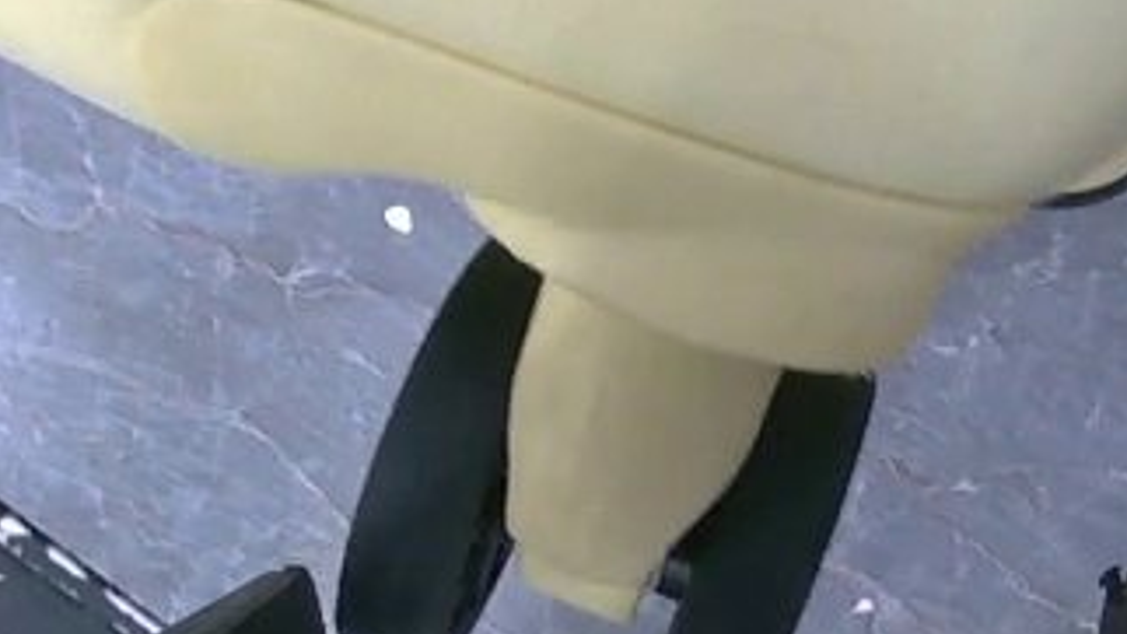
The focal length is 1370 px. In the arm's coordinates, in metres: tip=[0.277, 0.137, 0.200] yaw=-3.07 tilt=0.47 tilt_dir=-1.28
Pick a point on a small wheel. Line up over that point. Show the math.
Small wheel: at (740, 572)
Spot straight below the gripper: (703, 589)
Offset right in the picture ≈ 0.005 m
Offset up in the picture ≈ 0.008 m
Picture right, in the arm's axes = (cos(yaw), sin(yaw)) = (cos(-3.07), sin(-3.07)) = (-0.997, -0.072)
Picture up, in the arm's axes = (-sin(yaw), cos(yaw)) = (0.072, -0.997)
Move = offset right × picture right + offset up × picture up = 0.005 × (-0.997, -0.072) + 0.008 × (0.072, -0.997) = (-0.004, -0.008) m
Goal = tip + move = (0.277, 0.137) + (-0.004, -0.008) = (0.273, 0.129) m
Length of the move = √((-0.004)² + (-0.008)²) = 0.009 m
Already lined up (within 0.02 m)? 0.009 < 0.02, so yes
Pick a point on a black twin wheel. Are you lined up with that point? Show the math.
Black twin wheel: at (428, 544)
Spot straight below the gripper: (703, 589)
Offset right in the picture ≈ -0.026 m
Offset up in the picture ≈ 0.011 m
Picture right, in the arm's axes = (cos(yaw), sin(yaw)) = (cos(-3.07), sin(-3.07)) = (-0.997, -0.072)
Picture up, in the arm's axes = (-sin(yaw), cos(yaw)) = (0.072, -0.997)
Move = offset right × picture right + offset up × picture up = -0.026 × (-0.997, -0.072) + 0.011 × (0.072, -0.997) = (0.027, -0.009) m
Goal = tip + move = (0.277, 0.137) + (0.027, -0.009) = (0.304, 0.128) m
Length of the move = √(0.027² + (-0.009)²) = 0.028 m
Lined up (within 0.02 m)? 0.028 ≥ 0.02, so no
